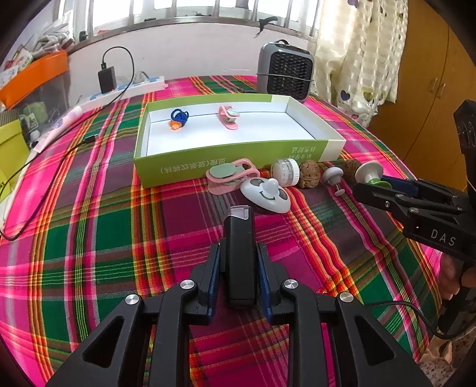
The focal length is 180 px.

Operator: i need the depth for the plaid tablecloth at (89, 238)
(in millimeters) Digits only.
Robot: 118
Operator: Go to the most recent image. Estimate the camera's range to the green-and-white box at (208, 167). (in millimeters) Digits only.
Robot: 163
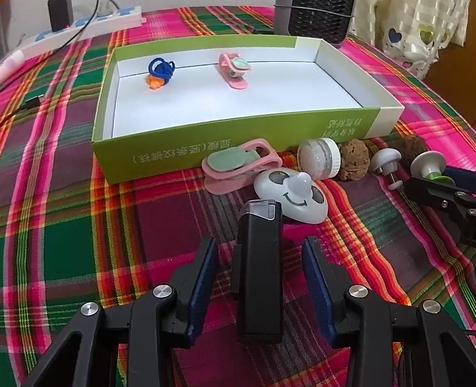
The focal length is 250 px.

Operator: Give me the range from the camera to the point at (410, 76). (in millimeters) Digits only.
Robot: 327
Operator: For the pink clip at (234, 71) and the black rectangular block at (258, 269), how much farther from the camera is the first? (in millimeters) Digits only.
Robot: 105
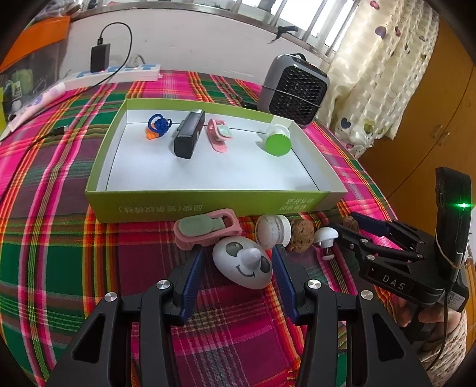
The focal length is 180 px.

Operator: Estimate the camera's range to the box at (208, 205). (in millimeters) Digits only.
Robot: 126
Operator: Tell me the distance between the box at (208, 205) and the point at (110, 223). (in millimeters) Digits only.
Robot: 76
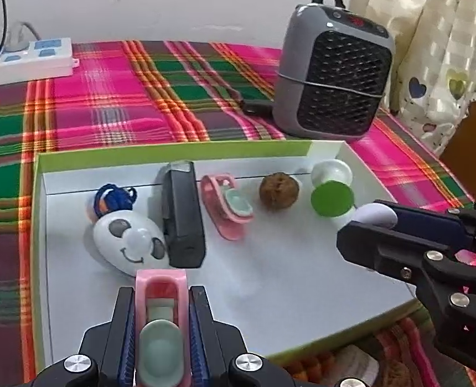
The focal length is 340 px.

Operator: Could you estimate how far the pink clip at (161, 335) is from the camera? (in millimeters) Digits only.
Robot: 94
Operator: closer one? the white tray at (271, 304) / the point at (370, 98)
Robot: white tray at (271, 304)
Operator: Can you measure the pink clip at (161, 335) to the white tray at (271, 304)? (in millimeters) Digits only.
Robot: 105
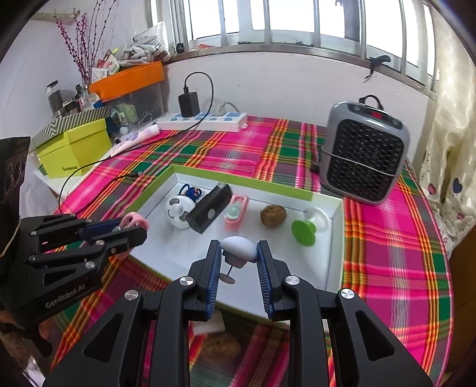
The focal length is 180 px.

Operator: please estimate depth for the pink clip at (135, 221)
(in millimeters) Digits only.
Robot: 147
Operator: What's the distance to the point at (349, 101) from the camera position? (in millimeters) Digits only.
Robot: 167
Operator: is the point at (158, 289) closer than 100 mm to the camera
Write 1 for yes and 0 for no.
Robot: 0
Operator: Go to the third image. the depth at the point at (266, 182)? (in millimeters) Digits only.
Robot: 195
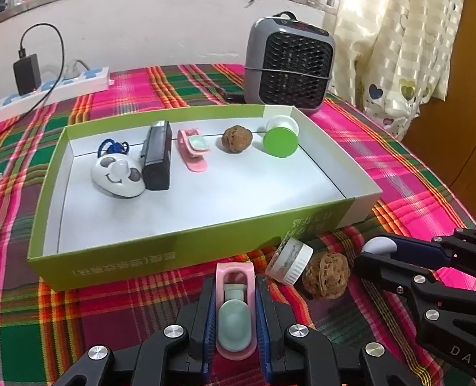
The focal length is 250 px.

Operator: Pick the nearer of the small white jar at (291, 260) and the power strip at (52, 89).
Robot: small white jar
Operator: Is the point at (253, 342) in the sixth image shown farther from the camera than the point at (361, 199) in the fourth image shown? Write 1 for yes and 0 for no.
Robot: 0
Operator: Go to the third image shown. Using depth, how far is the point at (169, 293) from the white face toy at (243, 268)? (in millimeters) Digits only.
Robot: 49
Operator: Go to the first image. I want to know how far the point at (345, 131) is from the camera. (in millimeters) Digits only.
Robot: 301
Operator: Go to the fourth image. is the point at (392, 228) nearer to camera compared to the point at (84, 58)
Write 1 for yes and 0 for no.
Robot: 1
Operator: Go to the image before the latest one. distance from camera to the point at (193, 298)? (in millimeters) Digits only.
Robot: 71
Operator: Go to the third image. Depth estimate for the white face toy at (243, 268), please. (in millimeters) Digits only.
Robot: 107
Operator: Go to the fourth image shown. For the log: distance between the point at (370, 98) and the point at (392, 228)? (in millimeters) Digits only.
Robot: 195
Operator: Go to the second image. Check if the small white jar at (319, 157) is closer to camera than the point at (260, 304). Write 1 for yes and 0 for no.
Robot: 0
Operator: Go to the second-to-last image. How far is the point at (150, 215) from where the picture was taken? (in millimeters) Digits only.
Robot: 233
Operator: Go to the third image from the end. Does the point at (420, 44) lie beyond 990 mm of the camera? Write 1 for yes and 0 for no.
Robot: 0
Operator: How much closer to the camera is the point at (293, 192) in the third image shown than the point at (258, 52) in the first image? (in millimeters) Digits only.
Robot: 355
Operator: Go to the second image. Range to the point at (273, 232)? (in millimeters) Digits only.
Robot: 111
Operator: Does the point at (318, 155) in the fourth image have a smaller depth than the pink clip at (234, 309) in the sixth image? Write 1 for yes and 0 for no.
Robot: 0
